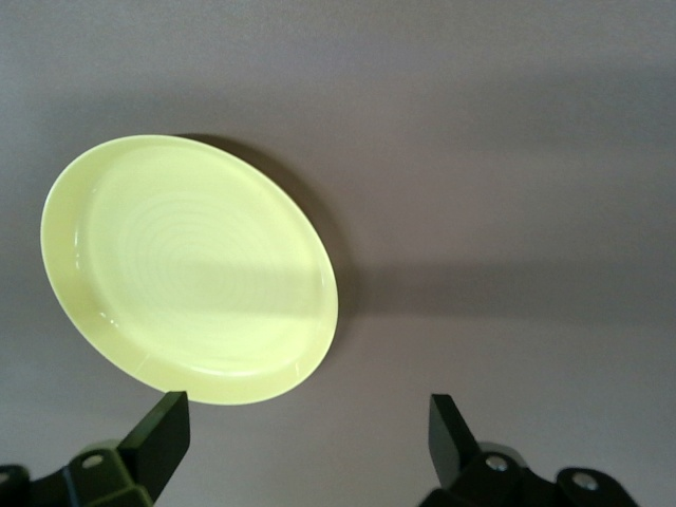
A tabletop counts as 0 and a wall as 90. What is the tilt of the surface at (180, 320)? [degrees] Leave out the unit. 1
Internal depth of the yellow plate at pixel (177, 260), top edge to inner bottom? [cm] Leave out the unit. 1.7
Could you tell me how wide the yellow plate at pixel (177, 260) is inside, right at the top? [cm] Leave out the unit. 17.7
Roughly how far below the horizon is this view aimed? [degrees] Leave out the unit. 62
